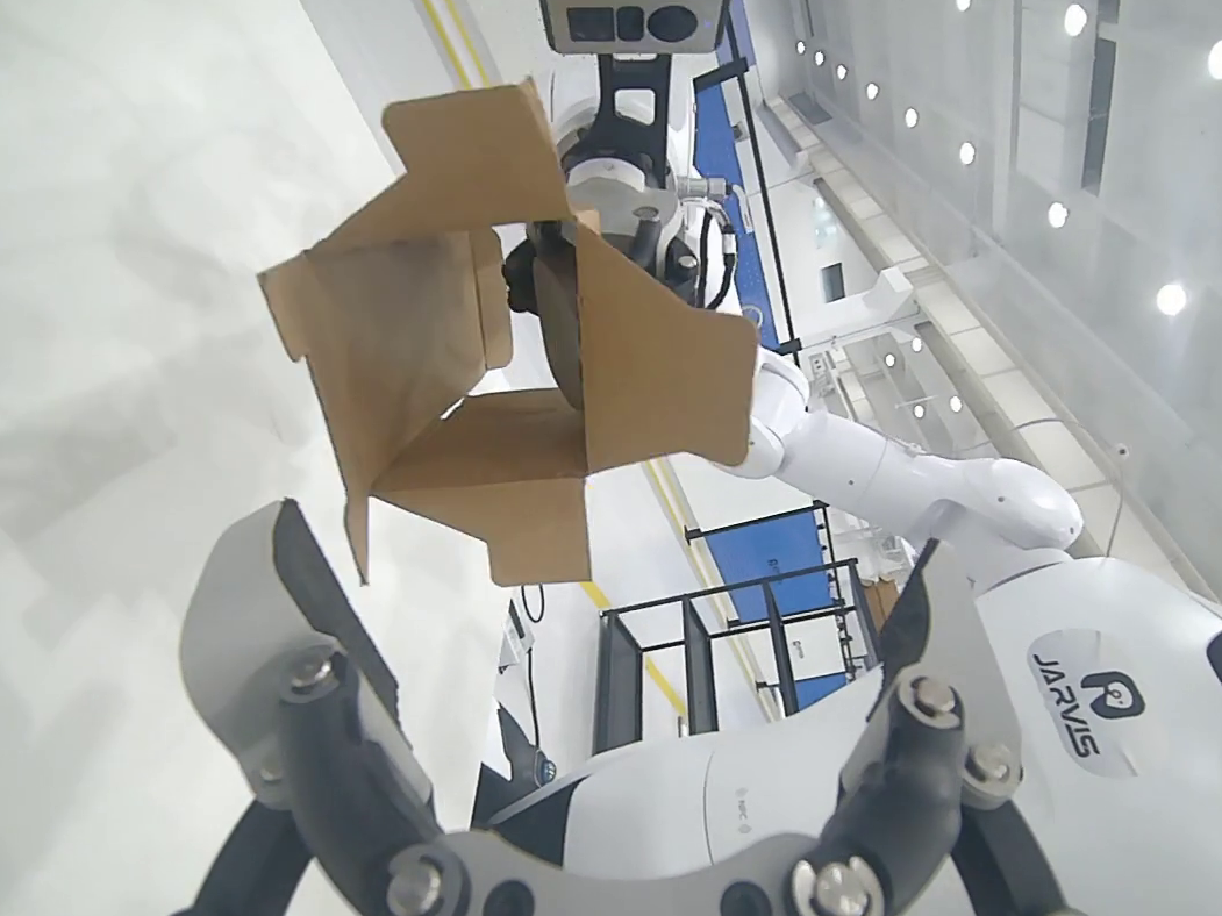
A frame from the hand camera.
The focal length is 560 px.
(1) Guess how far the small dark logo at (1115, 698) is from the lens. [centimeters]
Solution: 33.5 cm
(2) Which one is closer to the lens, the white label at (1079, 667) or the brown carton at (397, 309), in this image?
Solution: the brown carton
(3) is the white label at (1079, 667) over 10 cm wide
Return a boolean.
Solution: false
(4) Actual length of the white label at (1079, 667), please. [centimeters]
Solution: 9.6 cm
